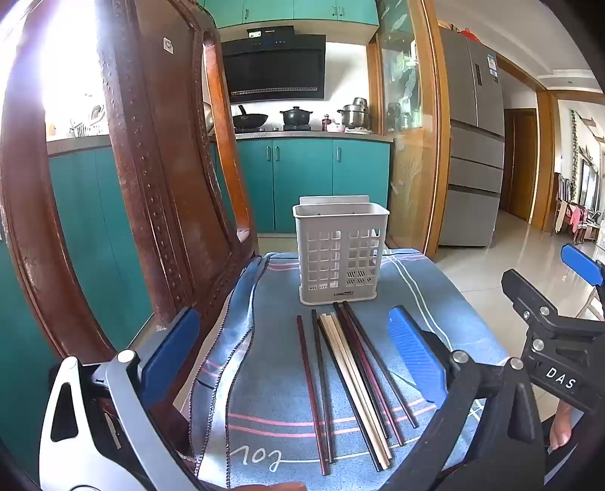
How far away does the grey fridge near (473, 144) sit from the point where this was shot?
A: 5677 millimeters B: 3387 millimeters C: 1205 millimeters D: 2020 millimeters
C

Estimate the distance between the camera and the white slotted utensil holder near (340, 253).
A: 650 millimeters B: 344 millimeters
B

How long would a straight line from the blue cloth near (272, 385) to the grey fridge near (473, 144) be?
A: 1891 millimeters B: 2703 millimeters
A

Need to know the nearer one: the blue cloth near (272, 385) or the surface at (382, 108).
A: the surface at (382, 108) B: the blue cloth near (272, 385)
B

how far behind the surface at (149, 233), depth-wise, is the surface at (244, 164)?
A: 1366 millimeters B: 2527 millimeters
A

